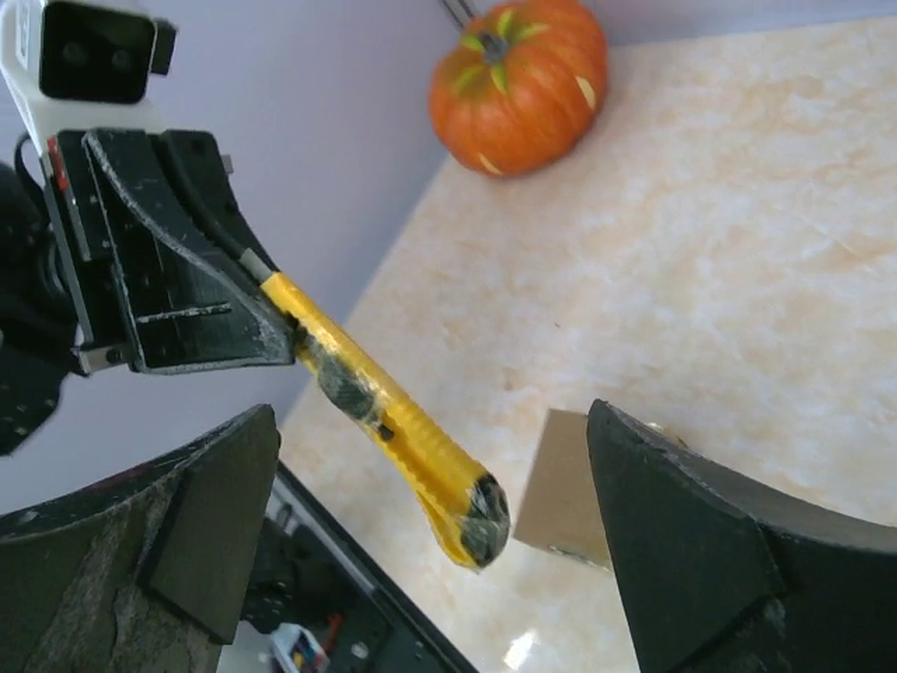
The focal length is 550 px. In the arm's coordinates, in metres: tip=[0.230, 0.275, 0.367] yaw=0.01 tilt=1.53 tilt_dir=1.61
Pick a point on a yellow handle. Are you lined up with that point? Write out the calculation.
Yellow handle: at (463, 501)
Spot straight below the gripper: (741, 616)
Gap right in the image ≈ -0.012 m
Gap up in the image ≈ -0.012 m (measured parallel to the ground, though from here the point appears above the landing spot)
Image right, in the arm's axes = (cos(yaw), sin(yaw)) = (cos(0.01), sin(0.01)) = (1.000, 0.010)
Image up, in the arm's axes = (-sin(yaw), cos(yaw)) = (-0.010, 1.000)
Move = gap right · image right + gap up · image up = -0.012 · (1.000, 0.010) + (-0.012) · (-0.010, 1.000) = (-0.012, -0.012) m
Target = tip + move = (0.230, 0.275) + (-0.012, -0.012) = (0.218, 0.263) m
Length of the move = √((-0.012)² + (-0.012)²) = 0.017 m
Lined up (within 0.02 m)? 0.017 < 0.02, so yes
